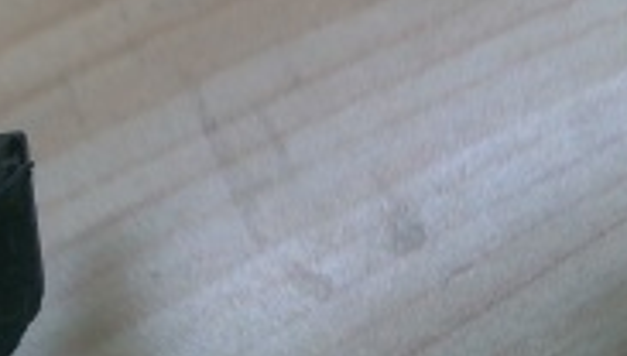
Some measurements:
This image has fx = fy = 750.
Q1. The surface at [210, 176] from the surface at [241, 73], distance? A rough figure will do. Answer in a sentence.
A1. The segment joining the surface at [210, 176] and the surface at [241, 73] has a length of 19 millimeters.

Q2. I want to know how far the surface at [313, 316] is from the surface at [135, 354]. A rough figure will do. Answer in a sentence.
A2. A straight line from the surface at [313, 316] to the surface at [135, 354] would be 27 millimeters long.

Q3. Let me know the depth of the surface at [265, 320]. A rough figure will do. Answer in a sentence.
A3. The z-distance from the camera to the surface at [265, 320] is 116 millimeters.

